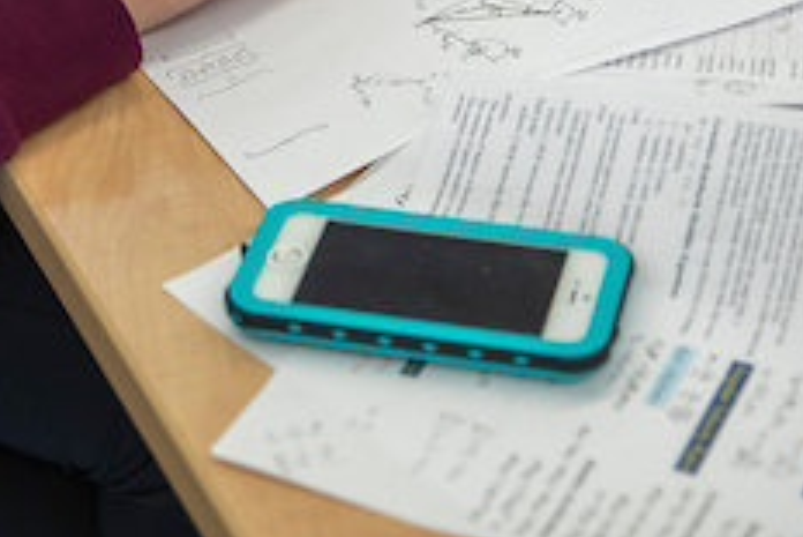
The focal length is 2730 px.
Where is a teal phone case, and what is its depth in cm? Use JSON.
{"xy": [430, 330], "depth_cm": 87.8}
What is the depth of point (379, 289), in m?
0.90
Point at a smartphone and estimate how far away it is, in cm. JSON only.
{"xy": [430, 289], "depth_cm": 89.7}
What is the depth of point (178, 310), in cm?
91.6
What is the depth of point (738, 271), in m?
0.90
